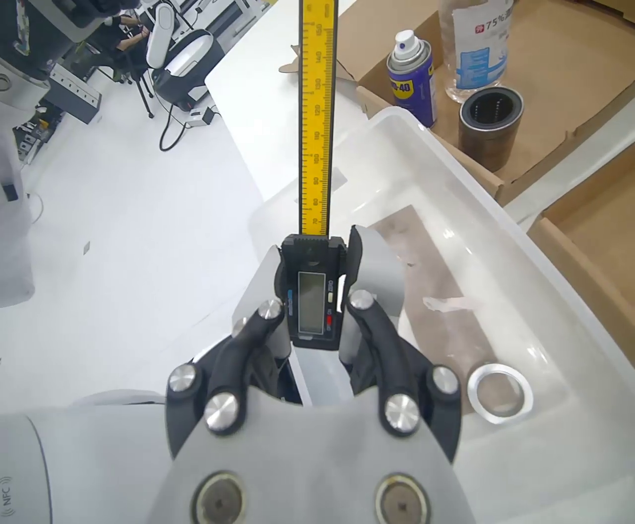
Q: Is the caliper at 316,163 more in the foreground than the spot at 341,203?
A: yes
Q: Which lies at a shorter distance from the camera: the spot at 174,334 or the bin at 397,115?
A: the bin at 397,115
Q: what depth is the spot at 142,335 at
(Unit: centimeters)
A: about 151.7cm
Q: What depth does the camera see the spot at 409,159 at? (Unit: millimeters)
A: about 258mm
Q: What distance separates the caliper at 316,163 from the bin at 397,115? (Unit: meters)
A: about 0.150m
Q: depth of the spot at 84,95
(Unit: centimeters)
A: about 347.7cm
